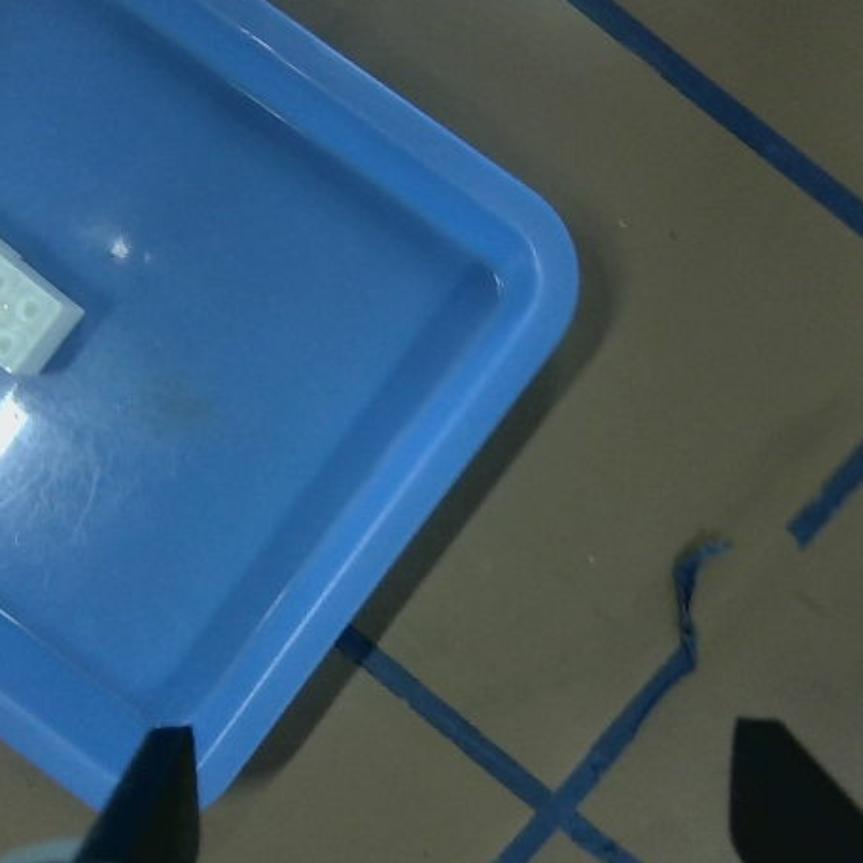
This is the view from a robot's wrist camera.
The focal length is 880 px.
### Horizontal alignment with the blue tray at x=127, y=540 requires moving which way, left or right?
left

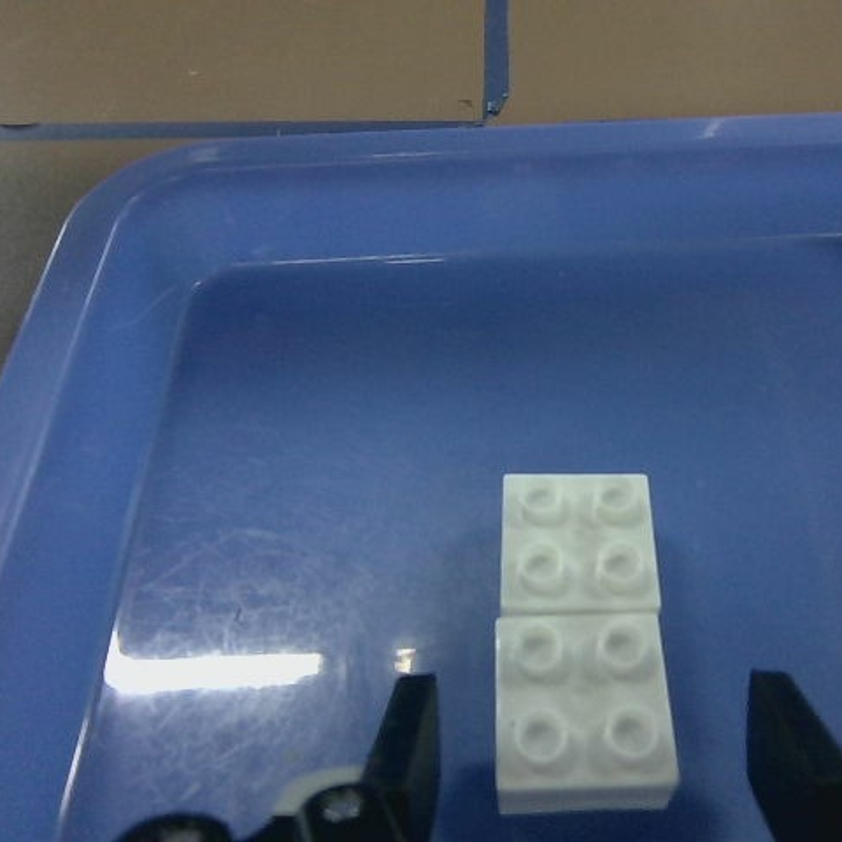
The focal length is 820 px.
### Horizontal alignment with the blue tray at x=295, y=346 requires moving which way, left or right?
left

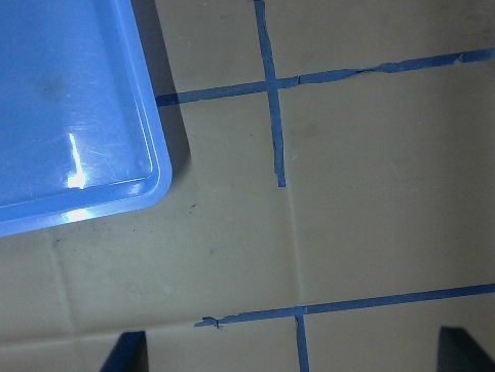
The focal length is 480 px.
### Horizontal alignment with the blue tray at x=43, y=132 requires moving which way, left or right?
left

